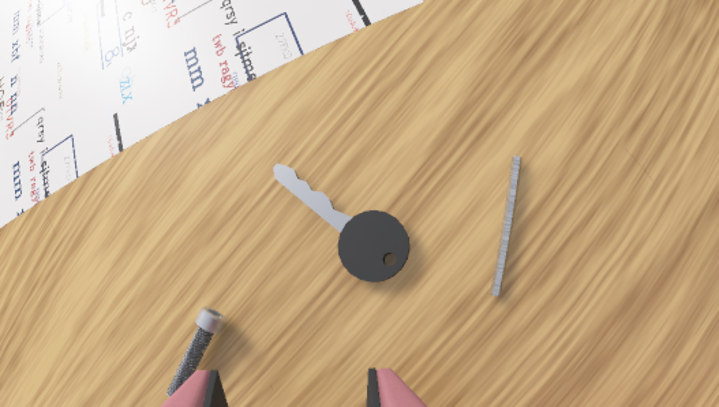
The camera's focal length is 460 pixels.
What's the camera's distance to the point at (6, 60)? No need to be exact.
That's 200 mm.
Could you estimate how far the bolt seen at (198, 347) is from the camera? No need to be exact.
Roughly 139 mm from the viewpoint.
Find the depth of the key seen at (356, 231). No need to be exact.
Looks like 140 mm.
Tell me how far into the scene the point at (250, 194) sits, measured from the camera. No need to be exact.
Estimated at 153 mm.
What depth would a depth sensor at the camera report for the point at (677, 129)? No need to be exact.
Approximately 129 mm.
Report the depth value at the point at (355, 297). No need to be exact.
Its depth is about 140 mm.
